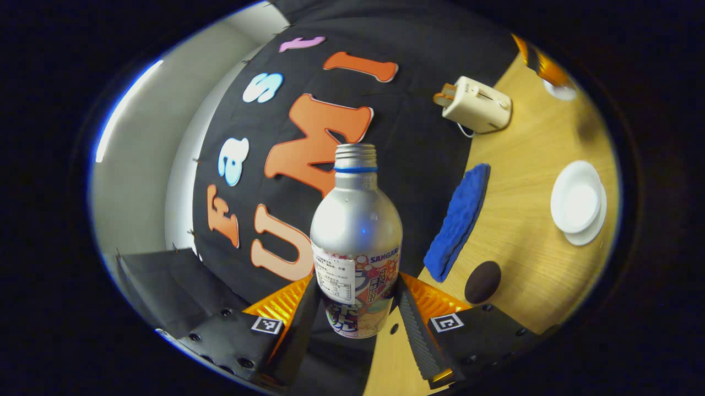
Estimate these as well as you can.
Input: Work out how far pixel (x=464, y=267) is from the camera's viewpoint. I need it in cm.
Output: ~28.4 cm
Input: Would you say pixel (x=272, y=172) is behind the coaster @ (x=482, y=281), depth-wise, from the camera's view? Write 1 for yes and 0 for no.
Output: 1
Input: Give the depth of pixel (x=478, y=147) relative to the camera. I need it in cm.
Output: ~42.2 cm
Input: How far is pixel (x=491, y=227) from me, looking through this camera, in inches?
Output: ~10.0 in
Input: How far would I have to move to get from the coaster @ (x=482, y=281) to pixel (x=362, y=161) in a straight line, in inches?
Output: ~11.6 in
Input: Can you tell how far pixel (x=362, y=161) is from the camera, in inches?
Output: ~3.8 in
